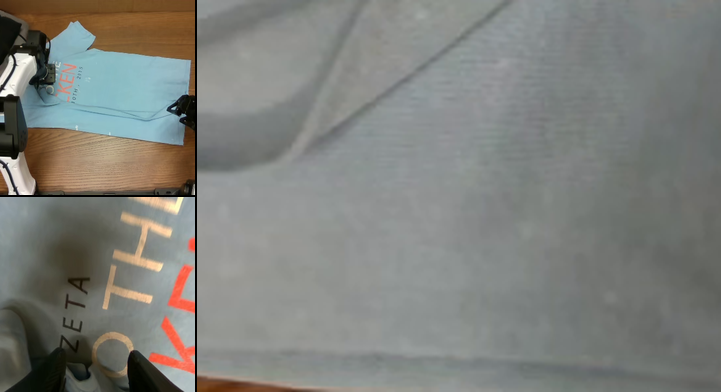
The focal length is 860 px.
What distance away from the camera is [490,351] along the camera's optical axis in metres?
0.228

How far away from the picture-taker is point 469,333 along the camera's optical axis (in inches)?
8.96

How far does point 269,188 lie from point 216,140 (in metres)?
0.020

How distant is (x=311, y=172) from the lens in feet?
0.734

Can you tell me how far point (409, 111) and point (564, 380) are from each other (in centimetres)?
7.7

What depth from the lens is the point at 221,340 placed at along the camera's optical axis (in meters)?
0.268

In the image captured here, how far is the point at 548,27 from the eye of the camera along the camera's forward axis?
18.3 cm

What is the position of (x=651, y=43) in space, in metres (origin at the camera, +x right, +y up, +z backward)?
(0.037, 0.030, -0.178)

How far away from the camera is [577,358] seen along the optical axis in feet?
0.716

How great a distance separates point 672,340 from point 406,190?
0.227ft

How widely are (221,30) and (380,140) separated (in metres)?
0.051

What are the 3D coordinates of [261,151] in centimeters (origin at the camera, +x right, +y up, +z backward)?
(-5.4, 1.2, -22.7)

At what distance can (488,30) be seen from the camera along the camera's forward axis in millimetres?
188

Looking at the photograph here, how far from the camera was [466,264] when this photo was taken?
0.716 ft

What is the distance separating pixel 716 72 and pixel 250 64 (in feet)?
0.360

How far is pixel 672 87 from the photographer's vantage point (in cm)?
18.0

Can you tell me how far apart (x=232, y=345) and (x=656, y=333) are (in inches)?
5.14

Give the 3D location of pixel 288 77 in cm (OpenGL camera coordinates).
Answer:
(-4.4, 3.0, -21.3)
